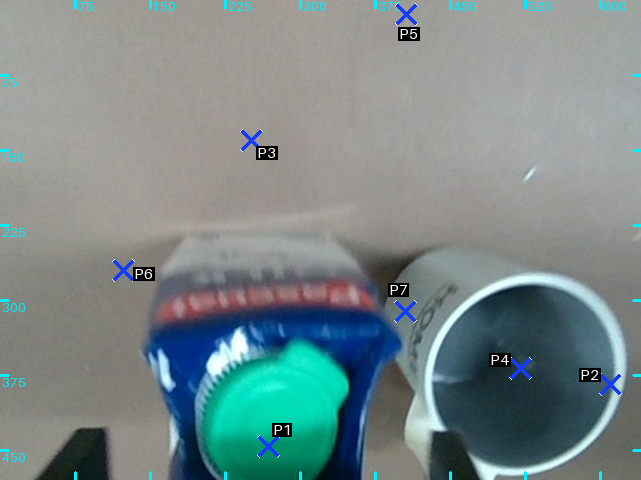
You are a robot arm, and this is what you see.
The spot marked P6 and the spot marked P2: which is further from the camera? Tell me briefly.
The spot marked P6, I'd say.
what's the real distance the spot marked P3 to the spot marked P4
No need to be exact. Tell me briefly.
Roughly 170 mm.
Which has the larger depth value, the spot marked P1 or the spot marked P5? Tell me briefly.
The spot marked P5 is farther.
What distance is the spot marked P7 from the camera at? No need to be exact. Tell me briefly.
The spot marked P7 sits about 302 mm away.
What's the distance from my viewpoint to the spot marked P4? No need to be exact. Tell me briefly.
Estimated at 321 mm.
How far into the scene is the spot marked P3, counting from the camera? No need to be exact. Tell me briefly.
329 mm from the camera.
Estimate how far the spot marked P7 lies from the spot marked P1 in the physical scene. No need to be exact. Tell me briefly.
Looks like 138 mm.
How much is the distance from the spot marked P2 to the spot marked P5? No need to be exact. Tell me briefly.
Approximately 194 mm.
